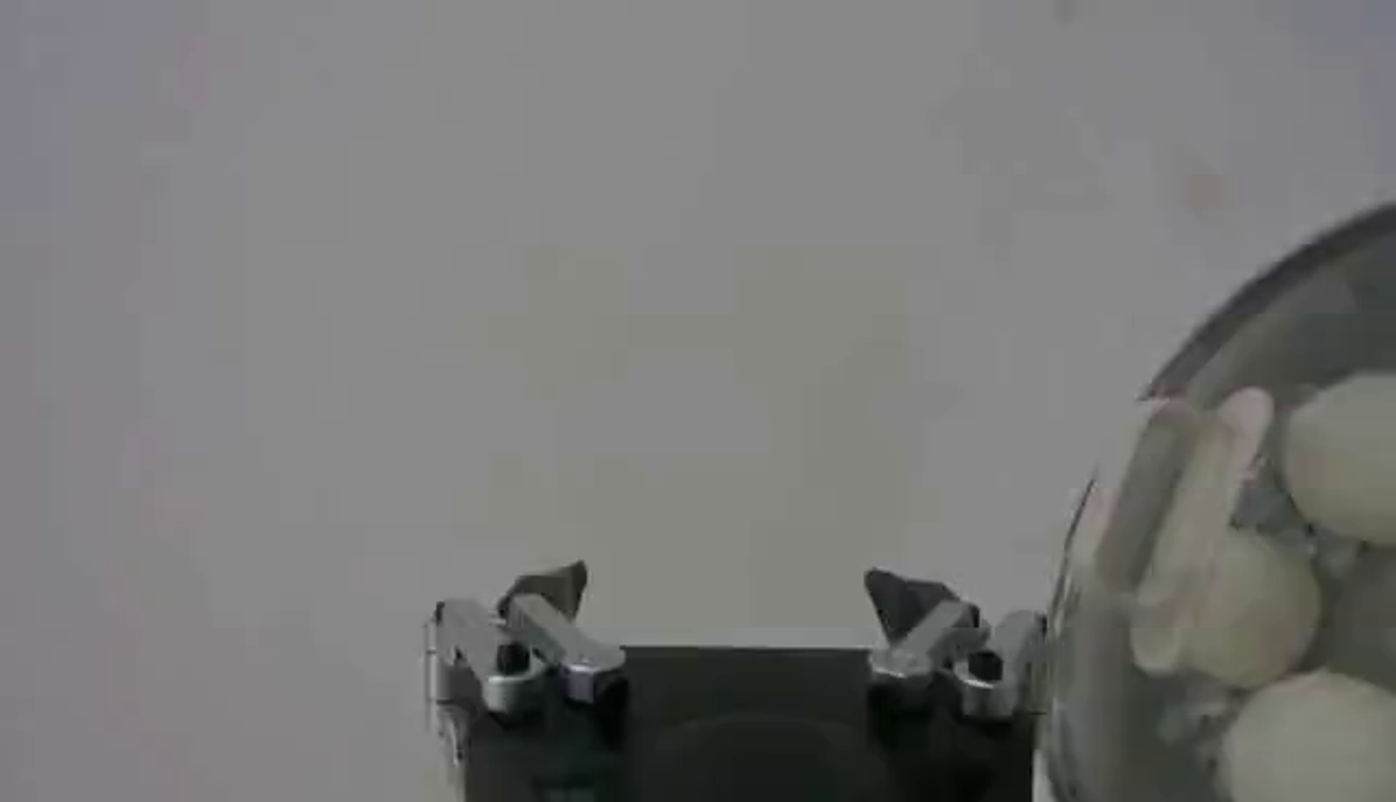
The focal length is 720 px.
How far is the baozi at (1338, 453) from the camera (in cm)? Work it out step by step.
Real span ~ 6.9 cm
Edge pixels: (1338, 382), (1338, 535)
Span in pixels = 535 - 382 = 153 px
Depth = focal length * real span / span in pixels = 720 * 6.9 / 153 = 32.5 cm
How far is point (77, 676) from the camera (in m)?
0.62
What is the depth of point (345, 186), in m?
0.64
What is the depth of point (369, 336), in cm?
63.2
